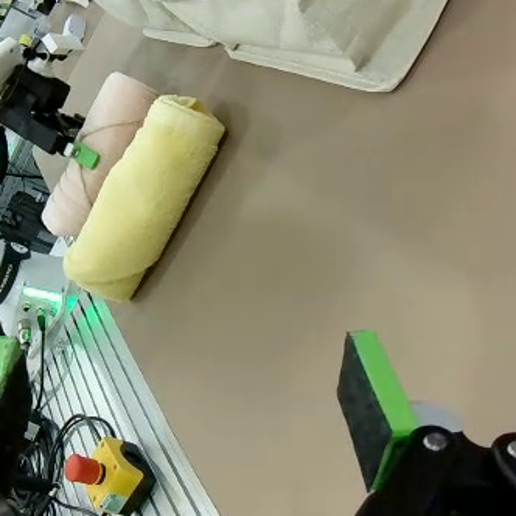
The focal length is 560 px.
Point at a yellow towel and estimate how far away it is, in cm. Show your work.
Position in the image: (146, 193)
Edge pixels: (107, 176), (179, 215)
Span in the image = √((179 − 107)² + (215 − 176)²) = 82 px
Physical span ≈ 8.4 cm
Distance from the camera = focal length × physical span / span in the image = 560 × 8.4 / 82 = 57.4 cm
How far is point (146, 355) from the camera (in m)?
0.527
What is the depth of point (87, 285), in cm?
55.9
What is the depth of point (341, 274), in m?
0.378
